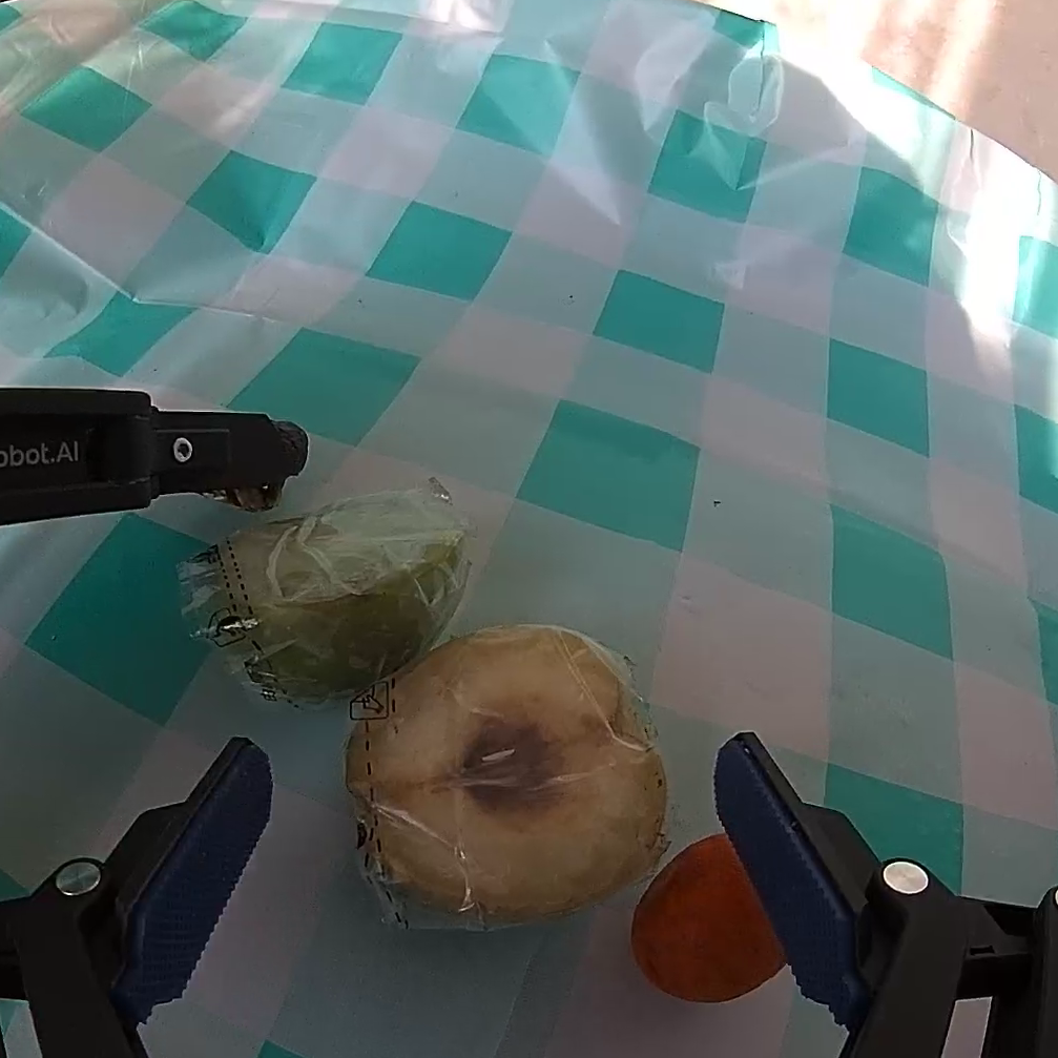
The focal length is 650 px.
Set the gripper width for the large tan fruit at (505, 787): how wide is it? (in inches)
Around 2.3 inches
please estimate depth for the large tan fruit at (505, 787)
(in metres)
Around 0.116 metres
